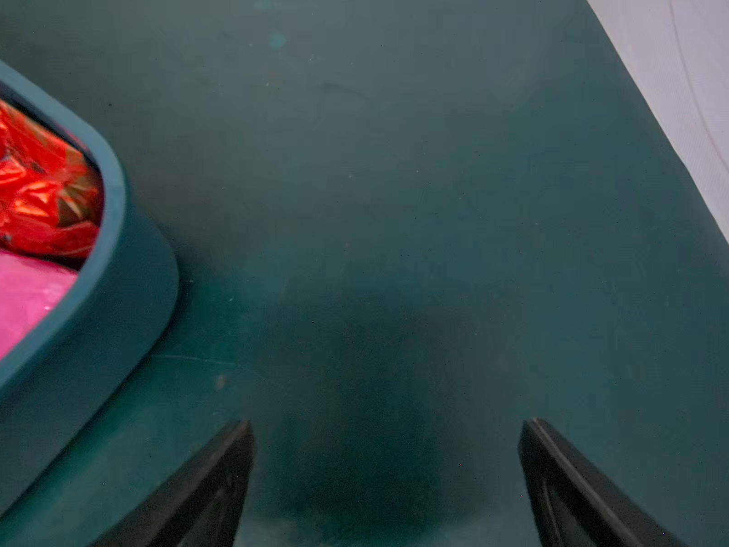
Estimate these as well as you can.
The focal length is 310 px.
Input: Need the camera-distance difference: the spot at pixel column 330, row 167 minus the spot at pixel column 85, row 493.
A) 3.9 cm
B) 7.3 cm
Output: B
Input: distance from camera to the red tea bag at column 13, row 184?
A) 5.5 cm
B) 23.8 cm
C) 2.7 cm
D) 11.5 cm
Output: D
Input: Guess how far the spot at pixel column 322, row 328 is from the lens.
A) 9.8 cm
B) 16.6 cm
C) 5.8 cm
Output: B
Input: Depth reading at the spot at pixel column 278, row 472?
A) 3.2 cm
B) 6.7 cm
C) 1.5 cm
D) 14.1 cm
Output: D
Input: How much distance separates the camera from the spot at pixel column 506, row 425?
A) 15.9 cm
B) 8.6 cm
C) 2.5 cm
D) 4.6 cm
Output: A
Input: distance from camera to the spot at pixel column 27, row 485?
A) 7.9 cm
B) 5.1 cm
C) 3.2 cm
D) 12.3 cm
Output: D
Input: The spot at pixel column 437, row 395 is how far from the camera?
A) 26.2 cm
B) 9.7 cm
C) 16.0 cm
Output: C
